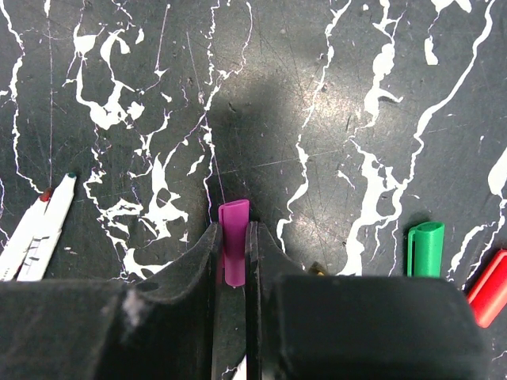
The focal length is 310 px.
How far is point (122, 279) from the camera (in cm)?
16.1
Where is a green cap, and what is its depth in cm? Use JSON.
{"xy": [425, 237], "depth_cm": 14.1}
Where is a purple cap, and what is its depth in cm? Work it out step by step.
Location: (233, 213)
Edge pixels: (234, 201), (234, 286)
Size in the image = 286 − 201 = 85 px
Actual size ≈ 4.2 cm
Depth = focal length × actual size ÷ size in the image = 310 × 4.2 ÷ 85 = 15.3 cm
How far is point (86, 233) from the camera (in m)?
0.154
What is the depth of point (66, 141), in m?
0.142
